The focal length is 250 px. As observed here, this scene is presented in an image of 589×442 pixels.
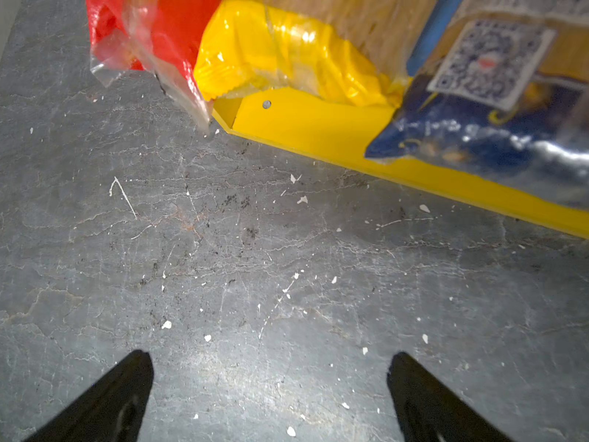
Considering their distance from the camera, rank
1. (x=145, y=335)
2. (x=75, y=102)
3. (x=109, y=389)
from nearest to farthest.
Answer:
1. (x=109, y=389)
2. (x=145, y=335)
3. (x=75, y=102)

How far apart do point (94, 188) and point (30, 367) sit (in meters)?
0.231

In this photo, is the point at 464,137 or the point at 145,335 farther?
the point at 145,335

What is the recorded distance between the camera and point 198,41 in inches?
4.12

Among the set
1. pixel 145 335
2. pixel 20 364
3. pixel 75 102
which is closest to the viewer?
pixel 145 335

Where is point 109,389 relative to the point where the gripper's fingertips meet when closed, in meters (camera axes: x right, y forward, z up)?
(-0.041, -0.030, 0.007)

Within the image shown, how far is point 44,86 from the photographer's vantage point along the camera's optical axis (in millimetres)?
362

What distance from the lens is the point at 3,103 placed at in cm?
37.8

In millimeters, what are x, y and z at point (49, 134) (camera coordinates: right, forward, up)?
(-376, 343, 125)

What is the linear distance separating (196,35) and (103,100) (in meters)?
0.337

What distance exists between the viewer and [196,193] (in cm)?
28.1

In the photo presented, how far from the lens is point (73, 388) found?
272 mm

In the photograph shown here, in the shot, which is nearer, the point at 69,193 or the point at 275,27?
the point at 275,27

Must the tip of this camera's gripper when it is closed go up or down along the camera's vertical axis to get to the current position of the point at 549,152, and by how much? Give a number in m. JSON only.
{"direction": "up", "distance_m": 0.067}

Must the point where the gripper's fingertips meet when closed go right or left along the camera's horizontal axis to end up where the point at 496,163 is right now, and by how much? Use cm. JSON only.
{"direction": "right", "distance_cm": 6.8}

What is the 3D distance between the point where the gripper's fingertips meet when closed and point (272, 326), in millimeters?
158

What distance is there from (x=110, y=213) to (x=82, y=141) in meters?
0.121

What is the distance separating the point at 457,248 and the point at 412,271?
41 millimetres

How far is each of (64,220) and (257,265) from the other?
28.6 cm

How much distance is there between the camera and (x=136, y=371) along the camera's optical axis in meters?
0.075

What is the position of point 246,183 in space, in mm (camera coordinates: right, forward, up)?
(-55, 272, 39)

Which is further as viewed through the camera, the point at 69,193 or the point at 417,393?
the point at 69,193

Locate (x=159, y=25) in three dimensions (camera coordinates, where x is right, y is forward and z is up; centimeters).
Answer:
(-6.0, 10.4, 8.1)

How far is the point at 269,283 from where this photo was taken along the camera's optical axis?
0.822ft

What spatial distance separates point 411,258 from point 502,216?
0.258 feet

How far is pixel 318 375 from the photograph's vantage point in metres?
0.230

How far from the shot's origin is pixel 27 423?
27.6 cm
